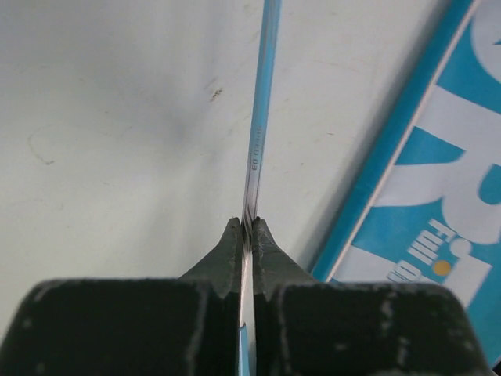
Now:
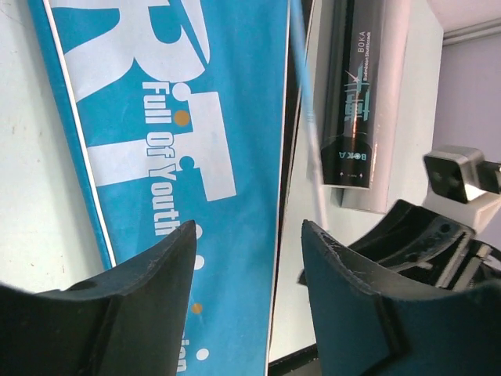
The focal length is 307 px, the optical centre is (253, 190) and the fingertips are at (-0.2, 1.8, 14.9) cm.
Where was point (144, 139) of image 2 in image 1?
[395, 263]
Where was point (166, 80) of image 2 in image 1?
[455, 230]
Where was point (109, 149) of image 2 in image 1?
[363, 254]
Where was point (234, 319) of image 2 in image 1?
out of view
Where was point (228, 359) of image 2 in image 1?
out of view
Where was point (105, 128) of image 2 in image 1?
[373, 237]
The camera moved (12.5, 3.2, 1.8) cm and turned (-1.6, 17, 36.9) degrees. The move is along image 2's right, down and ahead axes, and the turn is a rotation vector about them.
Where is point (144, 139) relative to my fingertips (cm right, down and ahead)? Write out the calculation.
Match in image 1: (395, 263)
Lens distortion: small
With the camera's turn undone = (395, 263) rotated by (1.6, -17, -36.9) degrees = (311, 185)
Shift in x = 311 - 144 = 167 px
Pixels from centre = 311 - 253 = 58 px
Depth = (focal length × move right - pixels from centre × move ahead) / shift = (307 × 12.5 - 58 × 1.8) / 167 = (3837.5 - 104.4) / 167 = 3733.1 / 167 = 22.4 cm
Right of the camera = (x - centre x) × depth / focal length = (144 - 253) × 22.4 / 307 = -8.0 cm
Down from the camera = (y - centre y) × depth / focal length = (139 - 190) × 22.4 / 307 = -3.7 cm
From the fingertips = (right, down, depth) - fingertips = (-8.0, -3.7, 22.4) - (-0.2, 1.8, 14.9) = (-7.8, -5.5, 7.5) cm
If I closed now, would that point be between the fingertips? no
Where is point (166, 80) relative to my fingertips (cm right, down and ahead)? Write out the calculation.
Match in image 1: (455, 230)
Lens distortion: small
With the camera's turn undone = (455, 230) rotated by (1.6, -17, -36.9) degrees = (332, 131)
Shift in x = 332 - 166 = 166 px
Pixels from centre = 332 - 253 = 79 px
Depth = (focal length × move right - pixels from centre × move ahead) / shift = (307 × 12.5 - 79 × 1.8) / 166 = (3837.5 - 142.2) / 166 = 3695.3 / 166 = 22.3 cm
Right of the camera = (x - centre x) × depth / focal length = (166 - 253) × 22.3 / 307 = -6.3 cm
Down from the camera = (y - centre y) × depth / focal length = (80 - 190) × 22.3 / 307 = -8.0 cm
From the fingertips = (right, down, depth) - fingertips = (-6.3, -8.0, 22.3) - (-0.2, 1.8, 14.9) = (-6.1, -9.8, 7.4) cm
If I closed now, would that point be between the fingertips? no
